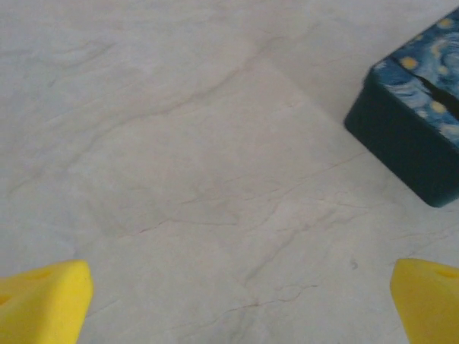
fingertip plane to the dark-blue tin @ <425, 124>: 15.0 centimeters
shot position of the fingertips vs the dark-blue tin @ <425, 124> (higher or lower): lower
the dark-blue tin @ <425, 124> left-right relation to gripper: right
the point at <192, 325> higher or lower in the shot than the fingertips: lower
